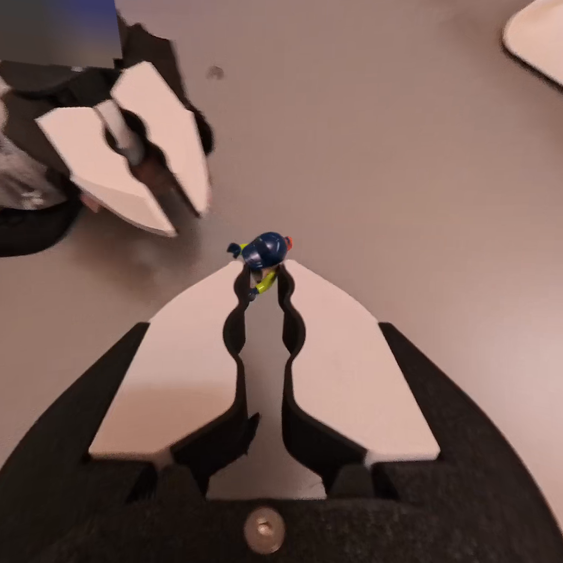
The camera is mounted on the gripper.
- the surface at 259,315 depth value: 249 mm
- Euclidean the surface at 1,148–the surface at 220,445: 308 mm
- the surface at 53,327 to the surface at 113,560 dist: 299 mm
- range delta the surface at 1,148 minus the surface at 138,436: 192 mm
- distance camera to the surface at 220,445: 69 mm
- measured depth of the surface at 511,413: 197 mm
